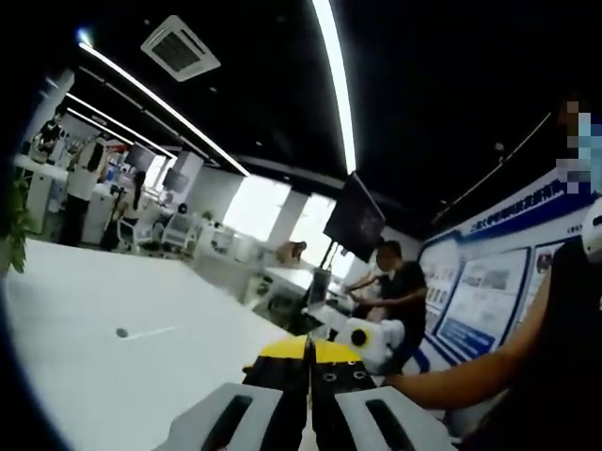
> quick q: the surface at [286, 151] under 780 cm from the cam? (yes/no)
Yes.
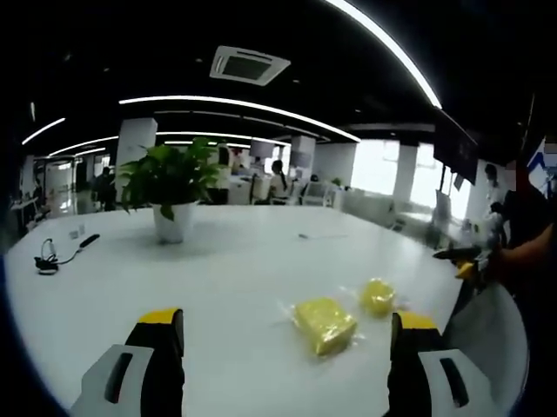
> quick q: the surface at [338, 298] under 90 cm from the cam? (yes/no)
Yes.
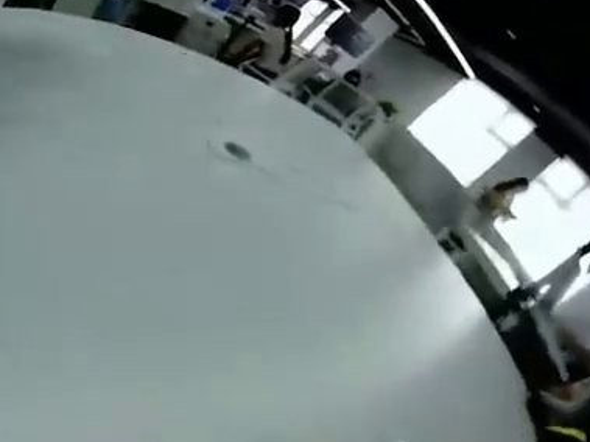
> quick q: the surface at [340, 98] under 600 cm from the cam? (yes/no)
Yes.
